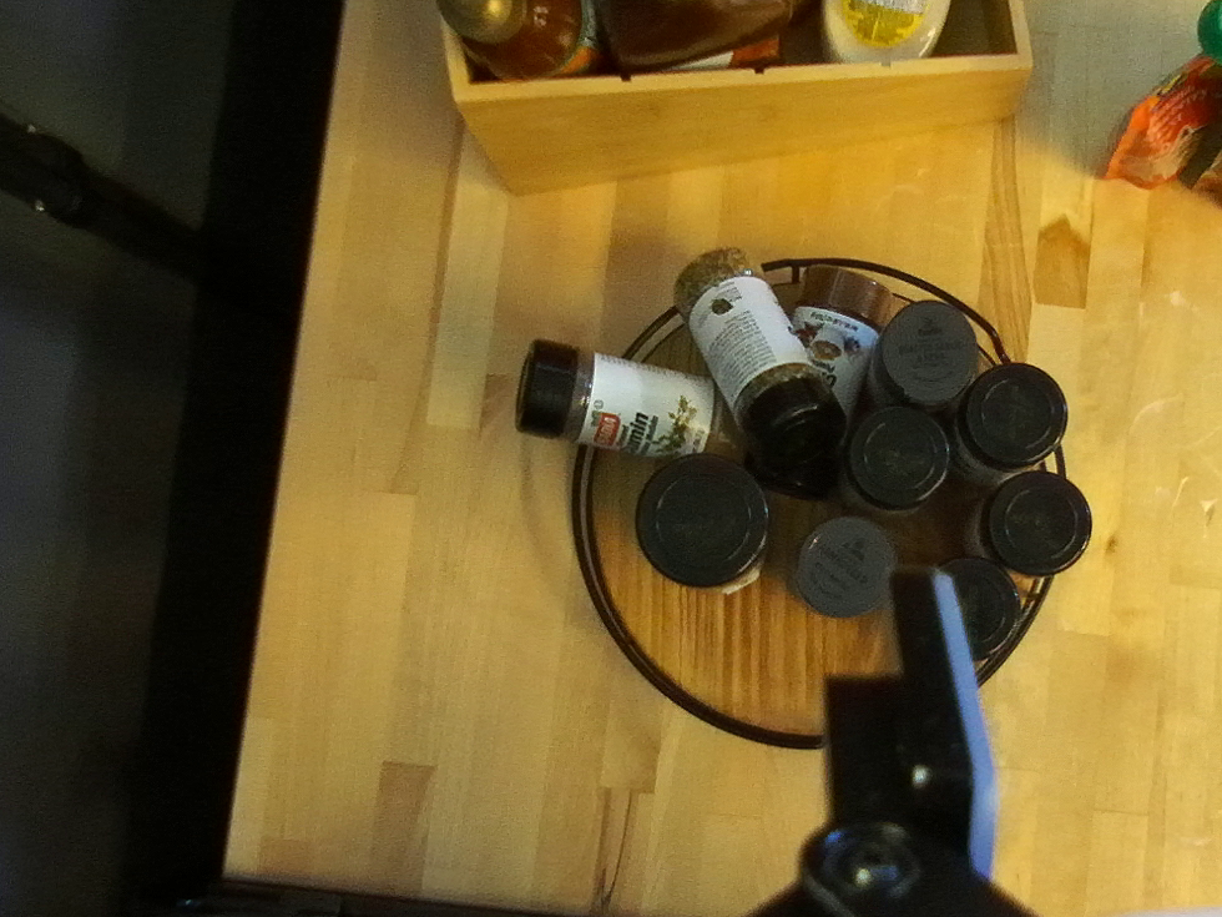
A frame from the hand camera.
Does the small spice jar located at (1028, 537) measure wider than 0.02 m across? Yes.
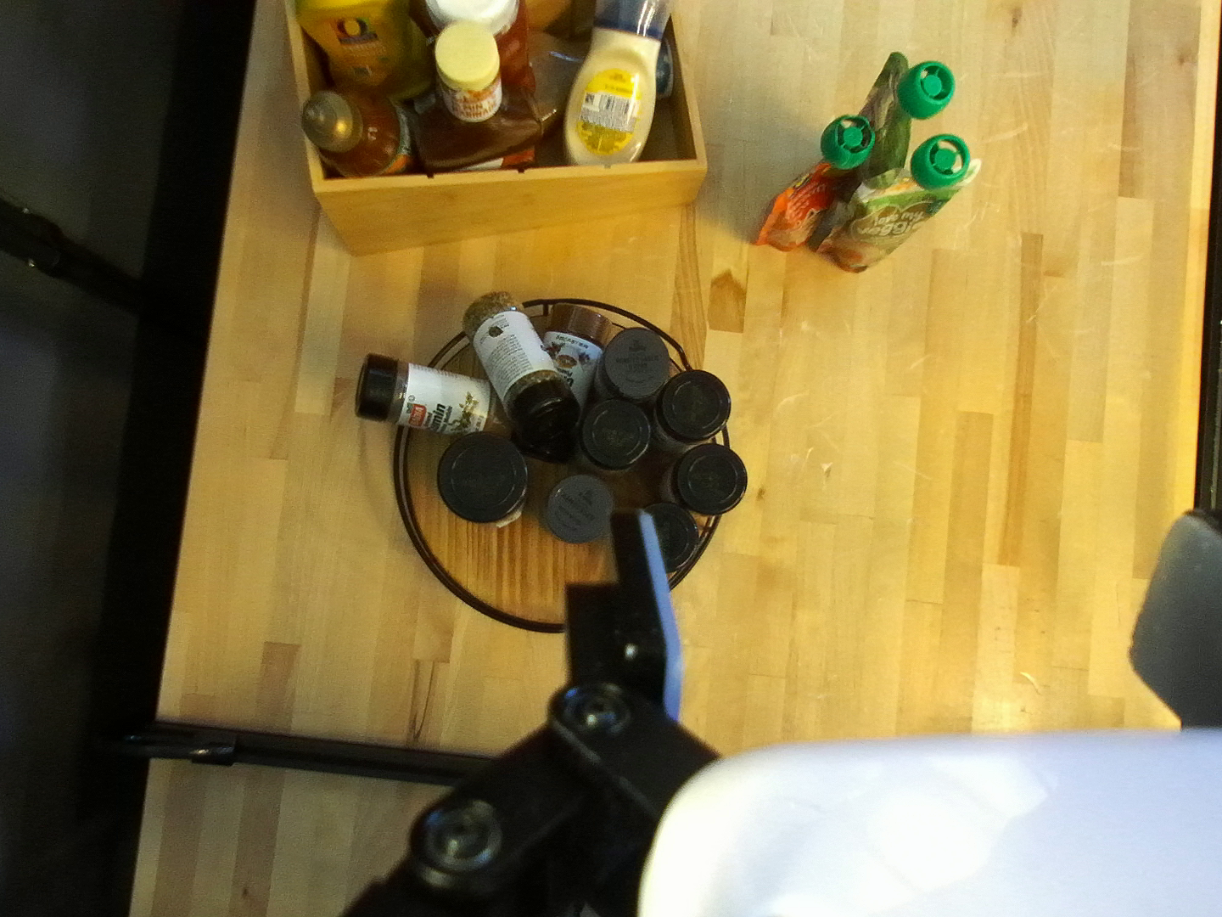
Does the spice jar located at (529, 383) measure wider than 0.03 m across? Yes.
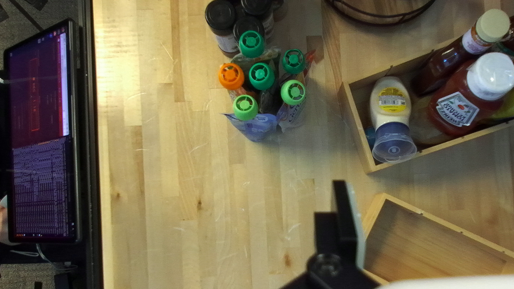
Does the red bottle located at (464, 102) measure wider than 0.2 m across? No.
